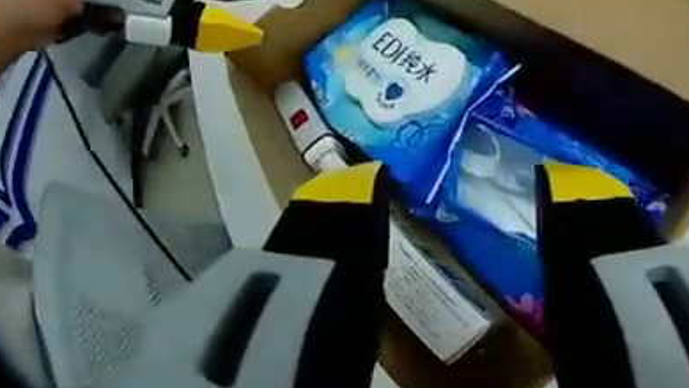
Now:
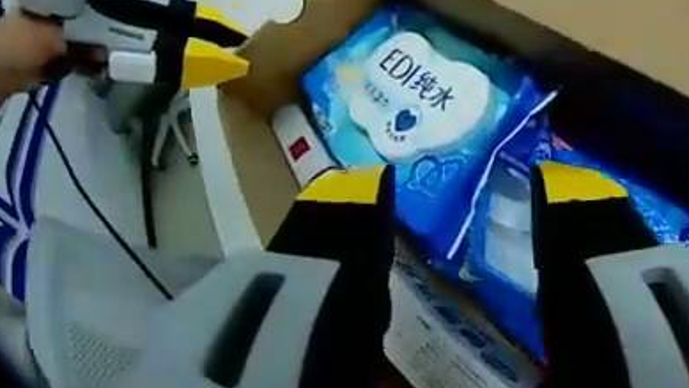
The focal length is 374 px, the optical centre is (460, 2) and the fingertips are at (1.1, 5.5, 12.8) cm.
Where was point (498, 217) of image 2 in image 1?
[469, 167]
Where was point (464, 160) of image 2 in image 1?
[443, 123]
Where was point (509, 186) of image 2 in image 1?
[478, 141]
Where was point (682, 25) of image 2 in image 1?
[633, 15]
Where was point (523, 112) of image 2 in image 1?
[491, 81]
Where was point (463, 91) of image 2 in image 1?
[443, 66]
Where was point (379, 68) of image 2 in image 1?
[372, 48]
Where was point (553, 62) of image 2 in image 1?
[518, 41]
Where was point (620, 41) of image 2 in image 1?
[582, 27]
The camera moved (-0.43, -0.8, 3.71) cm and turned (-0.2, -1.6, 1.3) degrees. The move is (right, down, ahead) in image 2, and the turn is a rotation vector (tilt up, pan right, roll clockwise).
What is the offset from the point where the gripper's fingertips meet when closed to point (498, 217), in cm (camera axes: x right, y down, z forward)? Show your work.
Match in image 1: (469, 167)
Lens distortion: too large to triangulate
Depth ≈ 13.3 cm
Right of the camera ≈ 1.5 cm
Down from the camera ≈ 8.7 cm
Offset = (right, down, depth) - fingertips = (1.5, 8.7, 13.3) - (1.1, 5.5, 12.8) = (0.4, 3.2, 0.5) cm
Between the fingers? no
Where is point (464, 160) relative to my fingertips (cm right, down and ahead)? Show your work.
Match in image 1: (443, 123)
Lens distortion: too large to triangulate
Depth ≈ 16.9 cm
Right of the camera ≈ 0.2 cm
Down from the camera ≈ 7.6 cm
Offset = (right, down, depth) - fingertips = (0.2, 7.6, 16.9) - (1.1, 5.5, 12.8) = (-0.9, 2.1, 4.1) cm
Between the fingers? no
